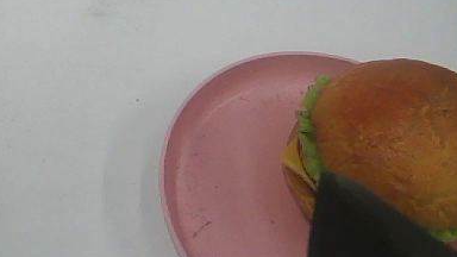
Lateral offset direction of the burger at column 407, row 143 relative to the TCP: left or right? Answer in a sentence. Measured against the claw, the burger at column 407, row 143 lies right.
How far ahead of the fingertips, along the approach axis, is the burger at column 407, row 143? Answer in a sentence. The approach-axis offset between the TCP and the burger at column 407, row 143 is 169mm.
